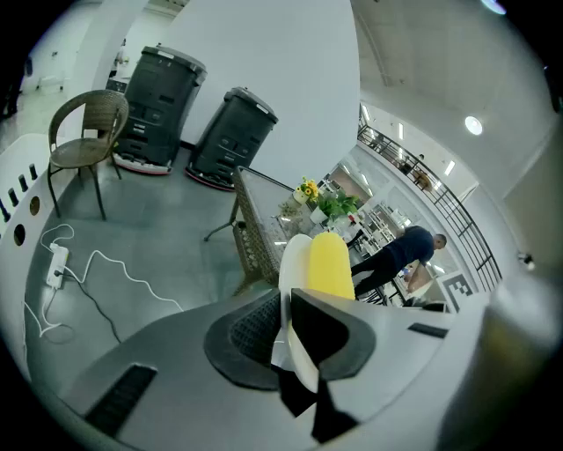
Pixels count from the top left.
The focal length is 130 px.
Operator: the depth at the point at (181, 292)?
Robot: Roughly 24.7 inches.
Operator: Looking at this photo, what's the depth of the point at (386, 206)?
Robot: The camera is 157.4 inches from the point at (386, 206).
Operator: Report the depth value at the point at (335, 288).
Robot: 4.7 inches from the camera.
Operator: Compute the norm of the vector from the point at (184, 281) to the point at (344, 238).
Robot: Estimated: 37.9 inches.
